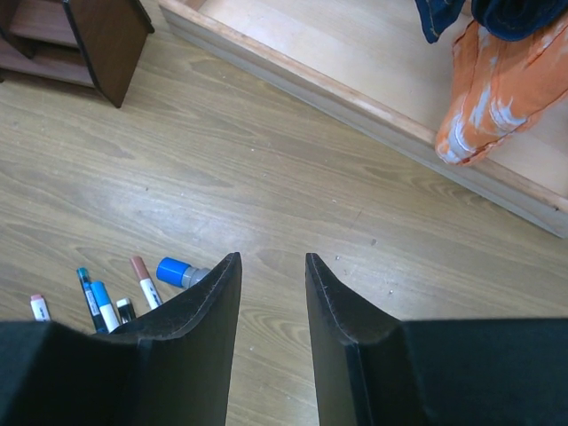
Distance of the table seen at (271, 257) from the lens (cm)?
around 40.9 cm

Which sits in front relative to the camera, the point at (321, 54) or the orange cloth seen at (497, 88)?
the orange cloth seen at (497, 88)

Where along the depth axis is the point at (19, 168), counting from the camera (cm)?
around 44.9 cm

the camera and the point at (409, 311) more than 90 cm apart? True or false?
false

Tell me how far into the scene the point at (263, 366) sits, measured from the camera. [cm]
around 38.2 cm

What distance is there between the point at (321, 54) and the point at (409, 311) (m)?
around 0.343 m

